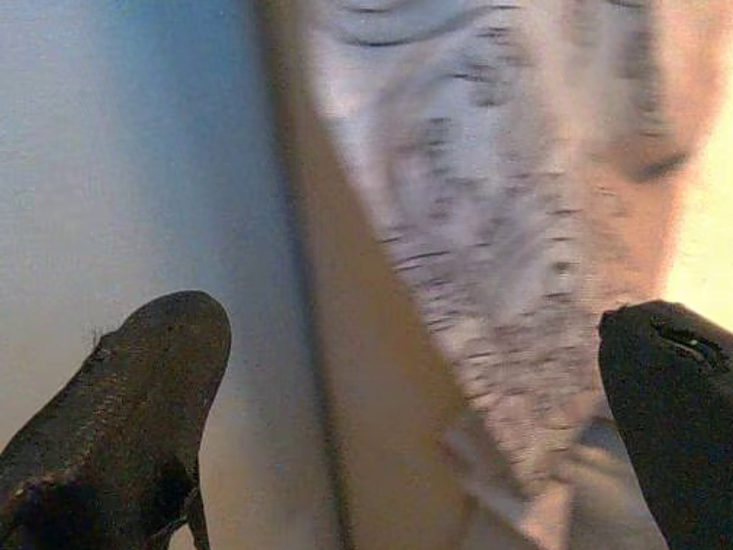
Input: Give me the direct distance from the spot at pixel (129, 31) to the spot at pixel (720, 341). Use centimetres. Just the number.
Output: 26
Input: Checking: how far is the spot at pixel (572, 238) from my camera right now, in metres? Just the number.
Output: 0.32
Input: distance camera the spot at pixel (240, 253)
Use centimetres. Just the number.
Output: 36
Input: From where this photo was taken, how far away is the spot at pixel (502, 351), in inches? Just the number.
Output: 12
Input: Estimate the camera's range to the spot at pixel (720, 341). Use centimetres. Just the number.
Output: 8
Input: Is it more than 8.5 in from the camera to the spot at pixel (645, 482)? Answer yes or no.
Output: no
